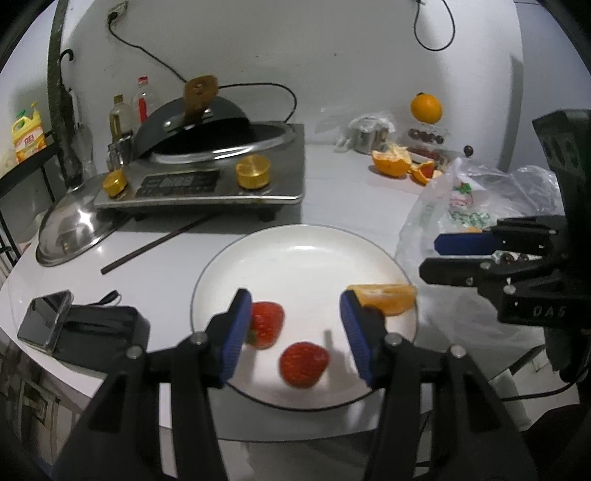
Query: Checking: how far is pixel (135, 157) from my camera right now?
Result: about 14.0 in
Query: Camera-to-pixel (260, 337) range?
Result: about 5.7 in
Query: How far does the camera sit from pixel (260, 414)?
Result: about 4.8 in
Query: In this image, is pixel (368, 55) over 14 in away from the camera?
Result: yep
